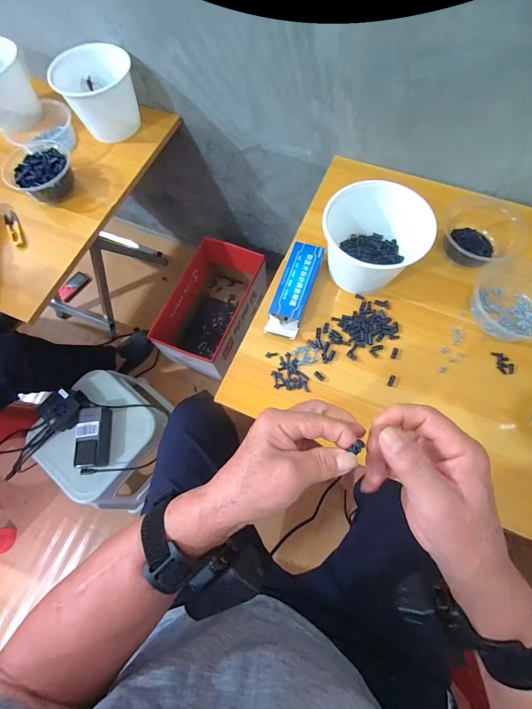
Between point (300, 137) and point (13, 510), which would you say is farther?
point (13, 510)

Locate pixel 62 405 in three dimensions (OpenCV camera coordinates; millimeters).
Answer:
(-482, 121, 736)

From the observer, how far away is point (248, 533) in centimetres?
48.2

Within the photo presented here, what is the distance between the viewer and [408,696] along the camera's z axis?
14.34 inches

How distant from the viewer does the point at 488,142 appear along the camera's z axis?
54.7 cm

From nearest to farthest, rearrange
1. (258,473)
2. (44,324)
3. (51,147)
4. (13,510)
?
1. (258,473)
2. (51,147)
3. (13,510)
4. (44,324)

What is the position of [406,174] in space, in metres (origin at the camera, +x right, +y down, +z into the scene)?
(0.282, -0.362, 0.624)

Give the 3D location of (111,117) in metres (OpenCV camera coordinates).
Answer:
(-0.358, -0.549, 0.720)

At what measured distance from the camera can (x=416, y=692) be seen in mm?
365

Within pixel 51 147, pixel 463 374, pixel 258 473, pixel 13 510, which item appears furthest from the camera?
pixel 13 510

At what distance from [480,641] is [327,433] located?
18.4 centimetres

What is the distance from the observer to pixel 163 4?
0.568m

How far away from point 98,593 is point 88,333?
111.9cm

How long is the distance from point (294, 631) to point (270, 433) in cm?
24.9

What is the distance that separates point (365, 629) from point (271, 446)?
0.365 meters

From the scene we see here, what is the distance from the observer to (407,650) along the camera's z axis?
0.389 m

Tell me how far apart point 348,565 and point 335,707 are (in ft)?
0.707

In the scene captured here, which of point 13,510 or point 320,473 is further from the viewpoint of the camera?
point 13,510

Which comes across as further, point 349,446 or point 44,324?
point 44,324

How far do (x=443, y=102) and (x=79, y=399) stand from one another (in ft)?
3.126

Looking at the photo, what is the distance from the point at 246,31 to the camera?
1.818ft

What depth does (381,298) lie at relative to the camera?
21.72 inches

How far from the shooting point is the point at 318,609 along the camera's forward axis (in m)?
0.439
